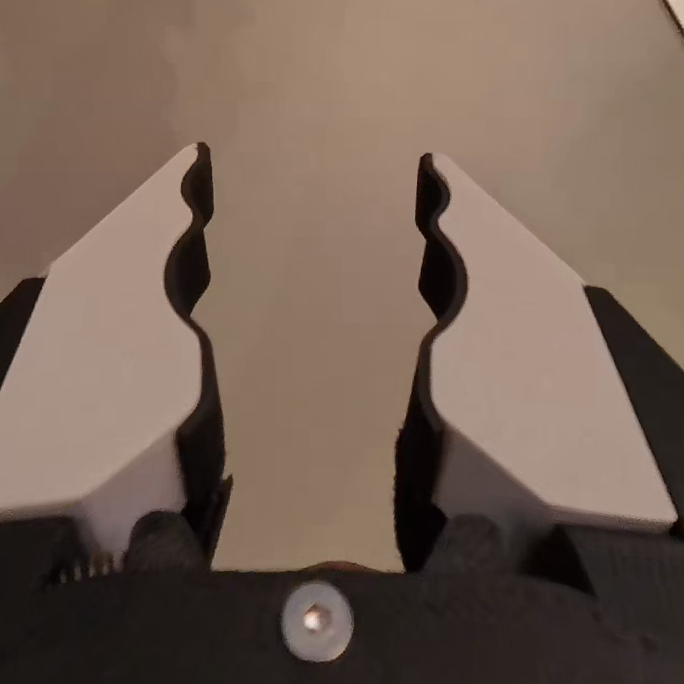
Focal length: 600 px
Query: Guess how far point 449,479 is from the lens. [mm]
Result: Maybe 78 mm.
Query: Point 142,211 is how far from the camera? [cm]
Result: 10.3 cm or so.
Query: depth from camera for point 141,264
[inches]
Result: The camera is 3.6 in from point 141,264.
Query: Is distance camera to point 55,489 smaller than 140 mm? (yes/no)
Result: yes
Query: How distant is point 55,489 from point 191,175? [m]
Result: roughly 0.068 m
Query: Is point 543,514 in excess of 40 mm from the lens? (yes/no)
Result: yes
